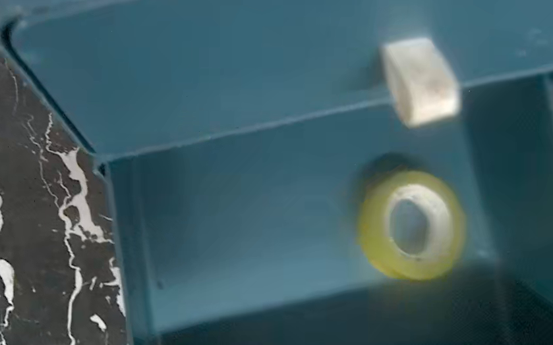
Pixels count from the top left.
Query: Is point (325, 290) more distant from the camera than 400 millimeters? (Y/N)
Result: N
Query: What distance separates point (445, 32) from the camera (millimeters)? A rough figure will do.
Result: 129
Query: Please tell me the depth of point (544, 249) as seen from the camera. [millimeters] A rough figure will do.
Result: 207
